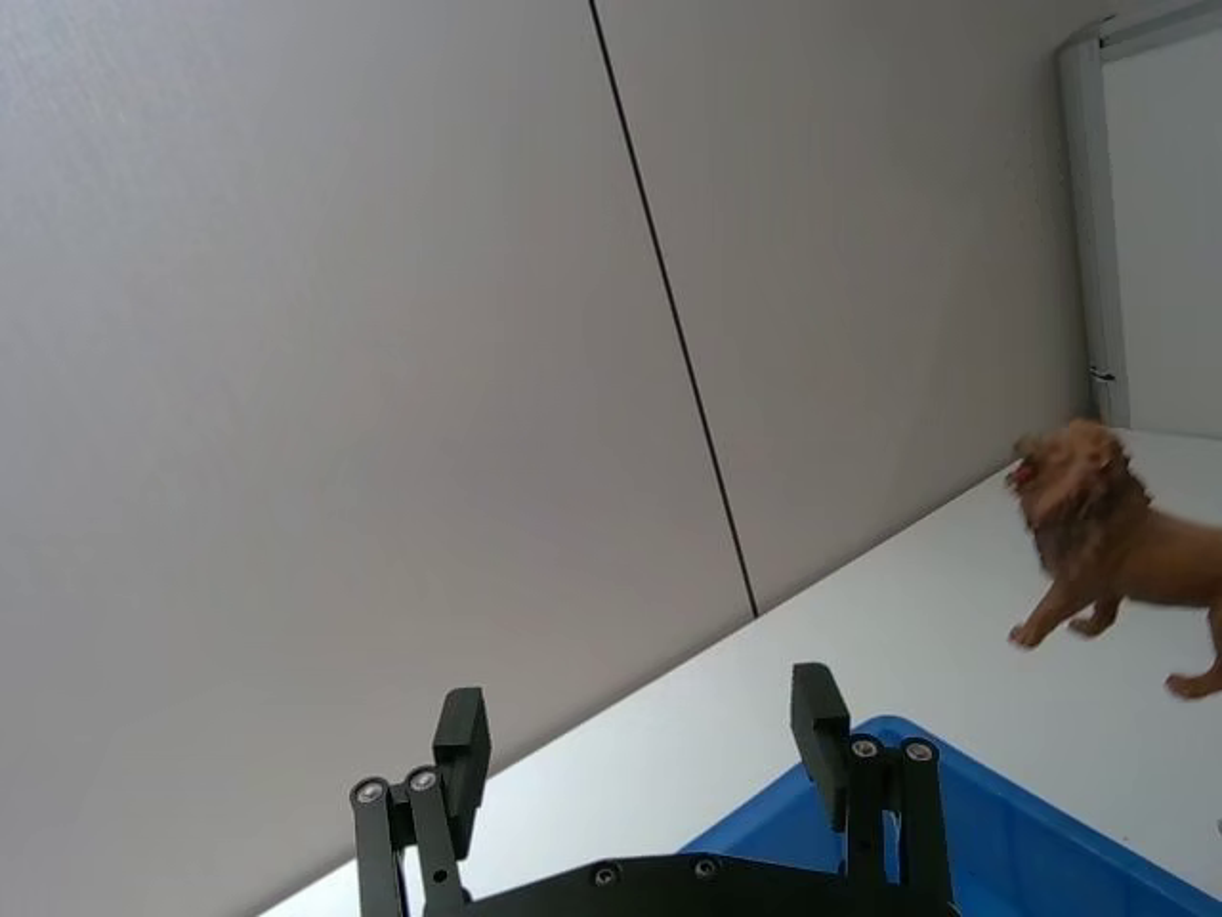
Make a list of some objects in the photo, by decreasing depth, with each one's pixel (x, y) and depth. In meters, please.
1. blue plastic bin: [1012, 854]; 0.312 m
2. brown lion figurine: [1100, 539]; 0.226 m

